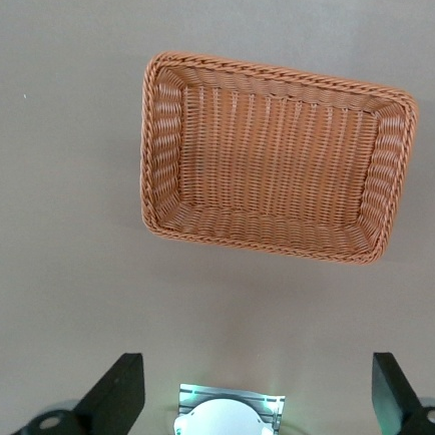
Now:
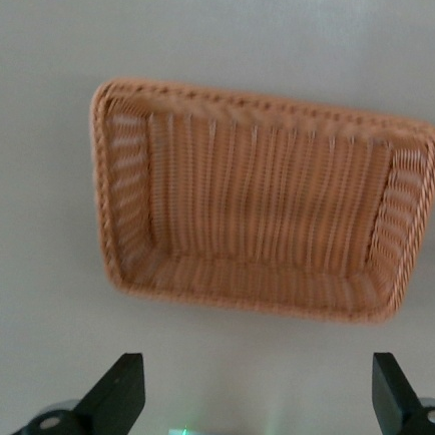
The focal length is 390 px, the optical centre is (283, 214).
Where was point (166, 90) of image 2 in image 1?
[204, 62]
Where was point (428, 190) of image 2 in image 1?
[406, 145]
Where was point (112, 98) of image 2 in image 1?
[162, 67]
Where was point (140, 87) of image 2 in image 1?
[184, 59]
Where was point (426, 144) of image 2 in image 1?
[404, 107]
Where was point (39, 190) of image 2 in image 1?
[87, 152]
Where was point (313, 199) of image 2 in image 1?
[314, 161]
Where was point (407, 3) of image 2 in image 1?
[387, 4]
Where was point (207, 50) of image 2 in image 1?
[233, 37]
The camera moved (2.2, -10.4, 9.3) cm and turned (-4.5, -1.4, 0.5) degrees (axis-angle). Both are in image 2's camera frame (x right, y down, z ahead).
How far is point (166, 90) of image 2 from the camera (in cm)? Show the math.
In image 1: (204, 62)
Lens distortion: small
Without the rotation = (204, 62) rotated by (4.5, 1.4, -0.5) degrees = (210, 27)
Parallax in y = 27 - 90 = -63 px
Pixels from centre = 27 - 214 = -187 px
Depth = (focal length * move down - pixels from centre * move ahead) / parallax = (390 * (-10.4) - (-187) * 9.3) / (-63) = (-4056 - (-1739.1)) / (-63) = -2316.9 / (-63) = 36.8 cm
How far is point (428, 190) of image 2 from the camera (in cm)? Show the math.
In image 1: (406, 145)
Lens distortion: small
Without the rotation = (406, 145) rotated by (4.5, 1.4, -0.5) degrees = (418, 111)
Parallax in y = 111 - 190 = -79 px
Pixels from centre = 111 - 214 = -103 px
Depth = (focal length * move down - pixels from centre * move ahead) / parallax = (390 * (-10.4) - (-103) * 9.3) / (-79) = (-4056 - (-957.9)) / (-79) = -3098.1 / (-79) = 39.2 cm
